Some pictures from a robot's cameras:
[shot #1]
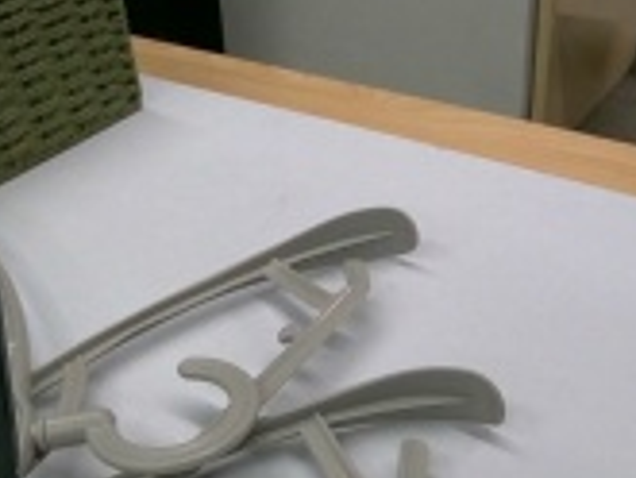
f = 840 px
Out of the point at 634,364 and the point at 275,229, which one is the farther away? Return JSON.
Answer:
{"result": "point at 275,229"}
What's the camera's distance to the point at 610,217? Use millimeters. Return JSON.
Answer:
{"result_mm": 434}
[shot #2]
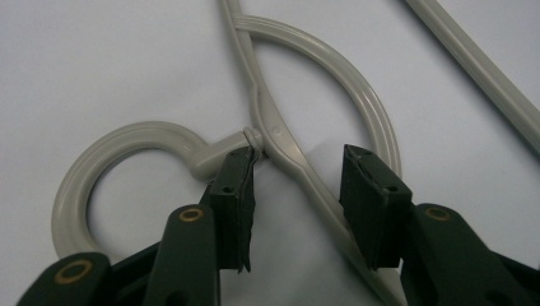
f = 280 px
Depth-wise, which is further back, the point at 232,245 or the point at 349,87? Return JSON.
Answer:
{"result": "point at 349,87"}
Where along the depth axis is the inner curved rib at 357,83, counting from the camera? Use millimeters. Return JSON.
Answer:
{"result_mm": 117}
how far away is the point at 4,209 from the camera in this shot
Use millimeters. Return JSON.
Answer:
{"result_mm": 106}
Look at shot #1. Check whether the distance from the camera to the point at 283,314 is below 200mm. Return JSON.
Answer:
{"result": false}
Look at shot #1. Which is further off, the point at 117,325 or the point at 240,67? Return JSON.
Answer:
{"result": "point at 240,67"}
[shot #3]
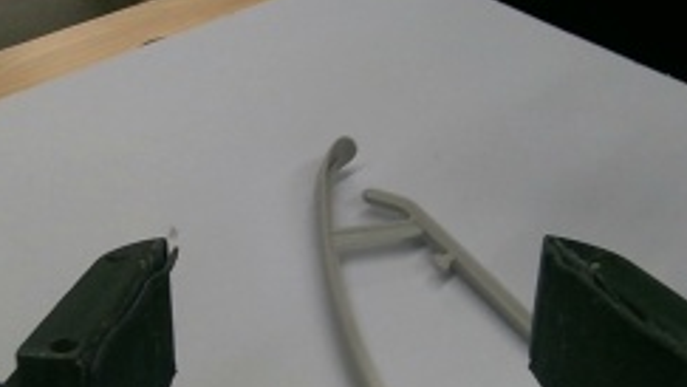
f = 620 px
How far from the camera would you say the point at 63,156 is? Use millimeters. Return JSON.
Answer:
{"result_mm": 349}
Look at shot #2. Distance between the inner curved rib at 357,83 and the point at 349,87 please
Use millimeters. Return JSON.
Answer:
{"result_mm": 4}
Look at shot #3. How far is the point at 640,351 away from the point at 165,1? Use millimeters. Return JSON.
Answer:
{"result_mm": 531}
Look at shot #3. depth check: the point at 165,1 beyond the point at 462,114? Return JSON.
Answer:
{"result": true}
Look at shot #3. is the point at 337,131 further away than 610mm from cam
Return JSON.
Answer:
{"result": false}
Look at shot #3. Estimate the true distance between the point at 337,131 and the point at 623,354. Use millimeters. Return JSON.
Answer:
{"result_mm": 321}
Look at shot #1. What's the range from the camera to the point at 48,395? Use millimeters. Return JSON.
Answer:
{"result_mm": 348}
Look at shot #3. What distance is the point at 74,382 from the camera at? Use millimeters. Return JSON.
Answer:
{"result_mm": 64}
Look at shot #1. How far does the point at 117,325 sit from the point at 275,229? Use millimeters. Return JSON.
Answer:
{"result_mm": 112}
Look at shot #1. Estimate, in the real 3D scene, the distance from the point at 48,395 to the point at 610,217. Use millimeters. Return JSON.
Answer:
{"result_mm": 288}
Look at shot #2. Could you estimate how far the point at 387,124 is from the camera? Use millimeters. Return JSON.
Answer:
{"result_mm": 112}
